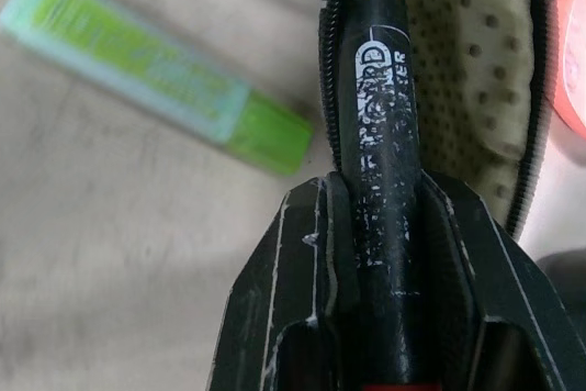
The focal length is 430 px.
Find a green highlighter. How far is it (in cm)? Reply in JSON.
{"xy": [55, 14], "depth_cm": 13.7}
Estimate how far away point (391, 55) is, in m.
0.097
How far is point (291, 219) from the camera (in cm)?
7.5
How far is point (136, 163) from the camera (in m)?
0.152
